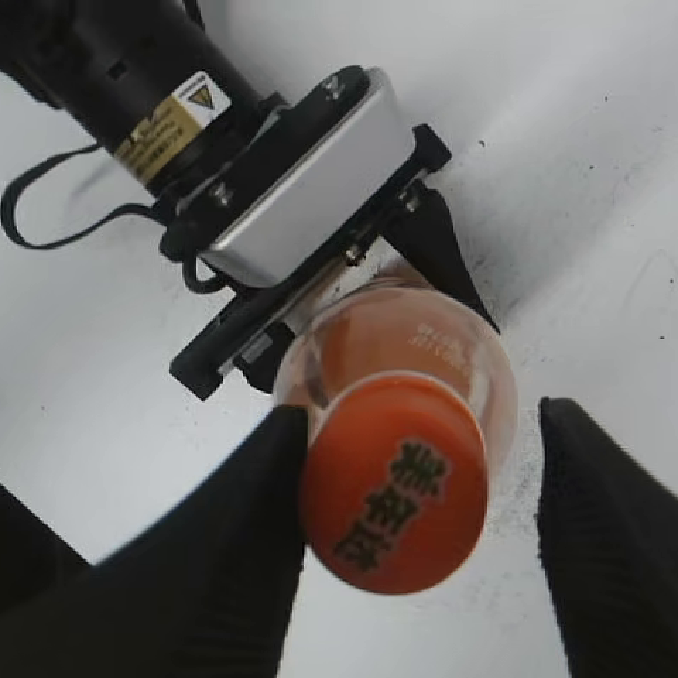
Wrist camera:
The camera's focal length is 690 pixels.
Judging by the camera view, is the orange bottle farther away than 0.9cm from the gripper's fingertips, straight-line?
Yes

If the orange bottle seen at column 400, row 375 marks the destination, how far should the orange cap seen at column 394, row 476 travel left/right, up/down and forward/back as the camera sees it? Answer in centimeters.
Right: 0.0cm; up: 1.4cm; forward: 0.8cm

